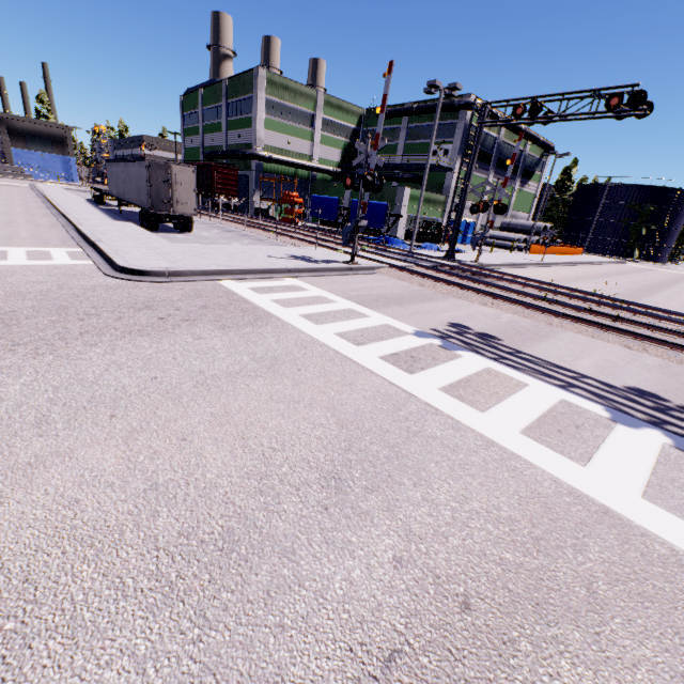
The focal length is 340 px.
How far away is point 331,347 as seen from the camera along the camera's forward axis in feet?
22.8

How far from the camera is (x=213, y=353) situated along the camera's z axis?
6.05m

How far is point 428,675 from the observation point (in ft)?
7.12

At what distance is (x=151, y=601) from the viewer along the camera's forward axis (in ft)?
7.76

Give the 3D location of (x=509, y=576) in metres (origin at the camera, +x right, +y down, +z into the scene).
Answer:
(1.40, 1.96, 2.86)

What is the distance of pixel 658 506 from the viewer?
3857 millimetres

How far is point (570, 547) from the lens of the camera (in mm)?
3195

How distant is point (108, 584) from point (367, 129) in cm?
5450

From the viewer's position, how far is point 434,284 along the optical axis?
1426cm

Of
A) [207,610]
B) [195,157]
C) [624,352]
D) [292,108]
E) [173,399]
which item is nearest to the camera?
[207,610]

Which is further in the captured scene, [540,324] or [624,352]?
[540,324]

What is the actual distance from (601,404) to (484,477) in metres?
3.66

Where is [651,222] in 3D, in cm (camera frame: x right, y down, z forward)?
(5403, -2081, 5972)

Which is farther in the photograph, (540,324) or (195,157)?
(195,157)

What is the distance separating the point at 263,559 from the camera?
2732mm

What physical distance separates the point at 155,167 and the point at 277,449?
21.0 metres

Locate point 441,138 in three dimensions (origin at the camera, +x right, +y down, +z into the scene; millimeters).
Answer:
(11468, -23366, 39250)

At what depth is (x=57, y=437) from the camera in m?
3.69

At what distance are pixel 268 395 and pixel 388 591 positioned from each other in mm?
2972

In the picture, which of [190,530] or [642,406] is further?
[642,406]

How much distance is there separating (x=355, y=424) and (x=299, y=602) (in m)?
2.30

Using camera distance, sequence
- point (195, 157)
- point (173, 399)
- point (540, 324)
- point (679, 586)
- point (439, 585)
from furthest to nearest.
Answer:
1. point (195, 157)
2. point (540, 324)
3. point (173, 399)
4. point (679, 586)
5. point (439, 585)

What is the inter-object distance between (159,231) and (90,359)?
19.2m
